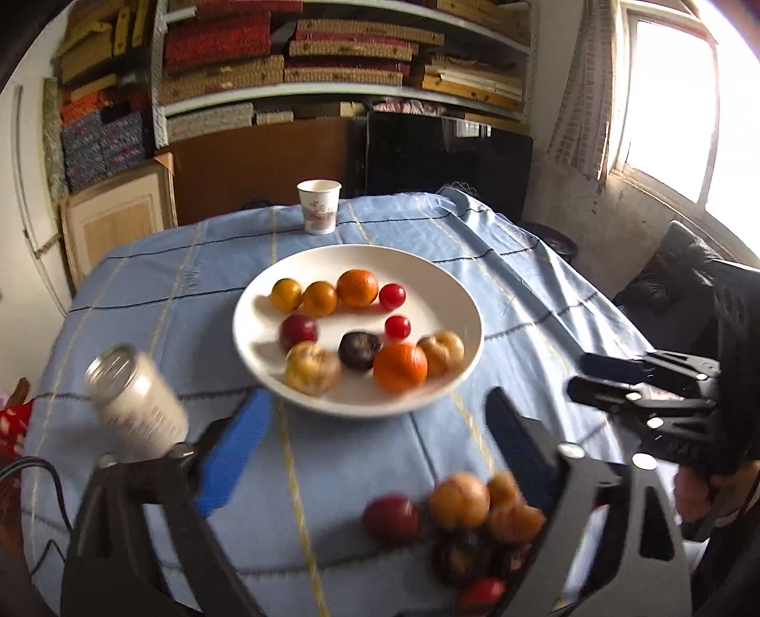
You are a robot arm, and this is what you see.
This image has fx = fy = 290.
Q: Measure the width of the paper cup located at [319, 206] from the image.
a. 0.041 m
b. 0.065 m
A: b
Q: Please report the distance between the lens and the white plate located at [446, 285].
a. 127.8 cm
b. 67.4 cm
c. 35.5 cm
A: c
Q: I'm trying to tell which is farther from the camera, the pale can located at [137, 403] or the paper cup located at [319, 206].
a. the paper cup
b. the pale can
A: a
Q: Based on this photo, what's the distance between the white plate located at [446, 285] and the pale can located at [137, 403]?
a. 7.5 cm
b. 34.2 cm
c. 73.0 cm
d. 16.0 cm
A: b
